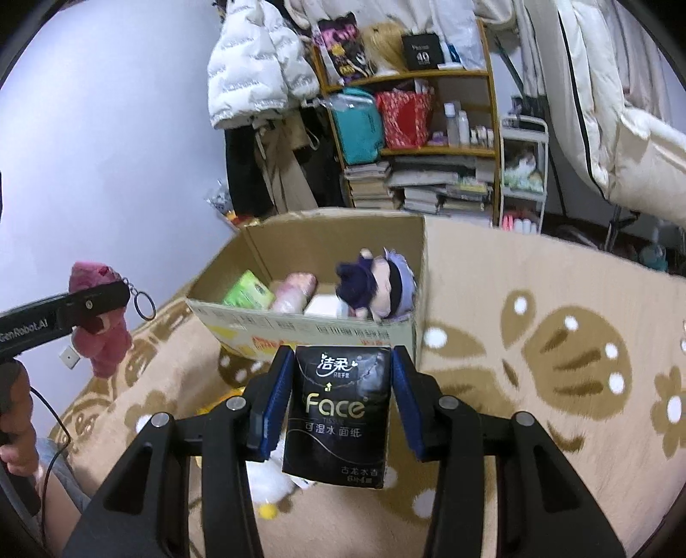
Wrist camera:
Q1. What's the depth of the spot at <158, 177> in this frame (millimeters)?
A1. 942 millimeters

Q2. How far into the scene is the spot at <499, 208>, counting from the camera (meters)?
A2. 0.910 meters

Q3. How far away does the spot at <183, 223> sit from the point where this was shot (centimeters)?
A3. 111.4 centimeters

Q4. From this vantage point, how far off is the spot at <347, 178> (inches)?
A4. 44.4 inches

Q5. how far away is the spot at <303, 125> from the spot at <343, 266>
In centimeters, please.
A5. 110.3 centimeters

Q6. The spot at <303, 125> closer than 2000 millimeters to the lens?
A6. yes

